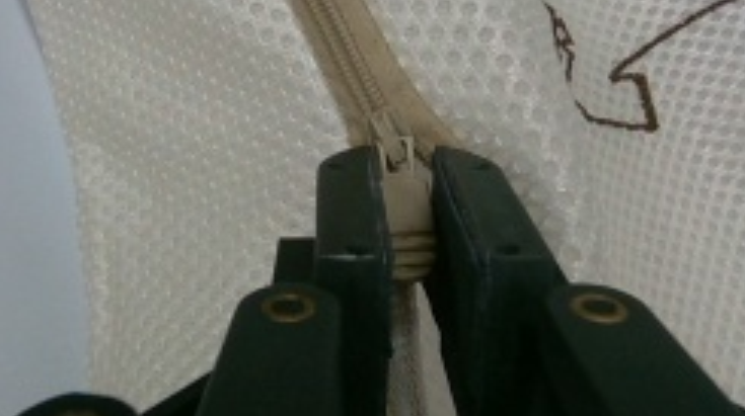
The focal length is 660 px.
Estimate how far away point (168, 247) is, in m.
0.126
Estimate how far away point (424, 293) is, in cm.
9.3
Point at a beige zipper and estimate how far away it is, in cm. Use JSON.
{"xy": [387, 116], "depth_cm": 9.9}
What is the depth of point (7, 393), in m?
0.149
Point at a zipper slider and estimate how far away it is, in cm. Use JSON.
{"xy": [405, 177], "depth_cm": 9.4}
